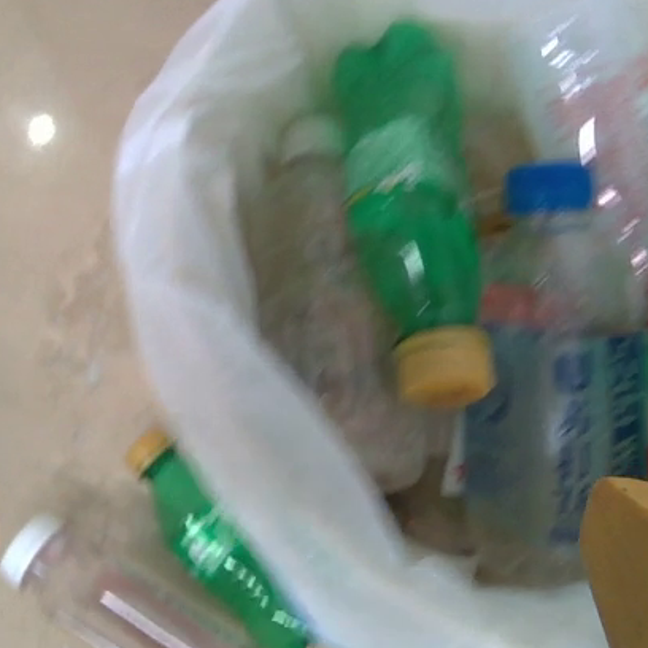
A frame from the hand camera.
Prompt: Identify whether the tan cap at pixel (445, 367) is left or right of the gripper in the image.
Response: Right.

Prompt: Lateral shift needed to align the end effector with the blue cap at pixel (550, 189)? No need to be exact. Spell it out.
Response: Right: ten centimetres.

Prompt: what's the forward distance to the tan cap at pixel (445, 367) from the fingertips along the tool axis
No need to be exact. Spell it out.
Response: Ten centimetres.

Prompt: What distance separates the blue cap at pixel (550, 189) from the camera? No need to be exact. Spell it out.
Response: Twenty-four centimetres.

